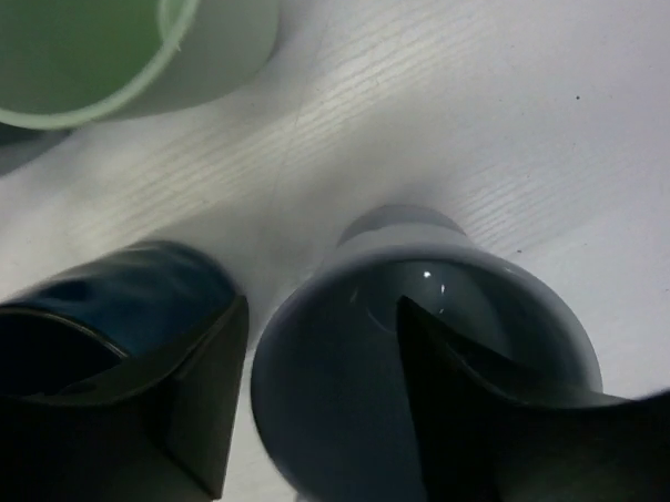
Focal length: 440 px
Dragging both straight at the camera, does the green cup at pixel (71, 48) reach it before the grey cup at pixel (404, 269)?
Yes
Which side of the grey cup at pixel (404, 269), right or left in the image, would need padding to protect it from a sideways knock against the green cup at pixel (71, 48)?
Left
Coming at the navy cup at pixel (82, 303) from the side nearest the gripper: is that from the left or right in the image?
Right
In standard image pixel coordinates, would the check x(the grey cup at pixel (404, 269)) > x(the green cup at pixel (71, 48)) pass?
Yes
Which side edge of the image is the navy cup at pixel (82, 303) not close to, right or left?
Right
